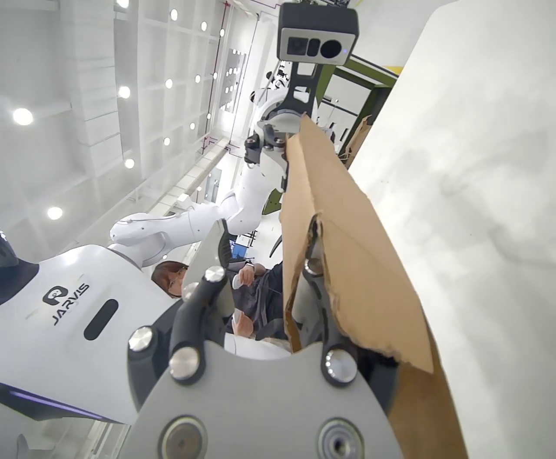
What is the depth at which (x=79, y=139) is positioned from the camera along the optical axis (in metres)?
3.778

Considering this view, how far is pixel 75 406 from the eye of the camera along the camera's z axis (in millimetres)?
271

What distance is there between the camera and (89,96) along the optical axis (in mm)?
3583

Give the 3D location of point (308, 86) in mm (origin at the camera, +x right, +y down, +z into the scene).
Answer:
(45, -155, 232)

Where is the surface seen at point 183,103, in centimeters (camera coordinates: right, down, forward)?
(-252.0, -337.8, 584.5)

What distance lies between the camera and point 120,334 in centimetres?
33.2

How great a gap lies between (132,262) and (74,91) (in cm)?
485.0

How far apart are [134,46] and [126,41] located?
0.169 m

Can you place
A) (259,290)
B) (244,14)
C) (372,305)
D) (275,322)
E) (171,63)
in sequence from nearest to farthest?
(372,305) → (275,322) → (259,290) → (171,63) → (244,14)

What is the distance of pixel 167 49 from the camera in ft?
15.261

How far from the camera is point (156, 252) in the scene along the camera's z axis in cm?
53.5

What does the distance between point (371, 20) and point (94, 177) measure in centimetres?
559.1

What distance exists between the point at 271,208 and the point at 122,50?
5.202 meters

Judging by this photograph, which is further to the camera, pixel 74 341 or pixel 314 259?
pixel 74 341

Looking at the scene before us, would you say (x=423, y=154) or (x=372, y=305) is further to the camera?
(x=423, y=154)

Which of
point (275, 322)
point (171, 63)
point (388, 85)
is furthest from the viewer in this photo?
point (171, 63)

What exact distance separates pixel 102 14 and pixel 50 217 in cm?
374.8

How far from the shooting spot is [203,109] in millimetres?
6767

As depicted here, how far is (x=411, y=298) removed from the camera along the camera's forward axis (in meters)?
0.073

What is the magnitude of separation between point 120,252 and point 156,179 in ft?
19.948

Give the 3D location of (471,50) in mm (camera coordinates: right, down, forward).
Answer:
(318, -266, 276)

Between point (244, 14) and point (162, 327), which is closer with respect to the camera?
point (162, 327)

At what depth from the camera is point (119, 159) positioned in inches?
180.99
